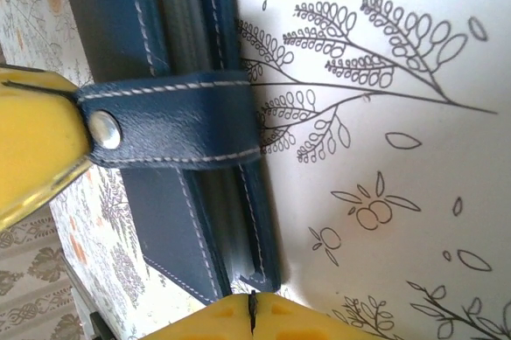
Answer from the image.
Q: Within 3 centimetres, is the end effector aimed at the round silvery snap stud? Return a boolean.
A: False
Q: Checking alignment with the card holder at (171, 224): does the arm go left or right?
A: Left
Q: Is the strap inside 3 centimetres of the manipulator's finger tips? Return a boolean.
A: False
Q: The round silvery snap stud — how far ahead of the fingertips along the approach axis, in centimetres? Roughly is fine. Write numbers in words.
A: One centimetre
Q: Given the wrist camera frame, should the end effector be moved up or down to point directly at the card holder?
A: Up
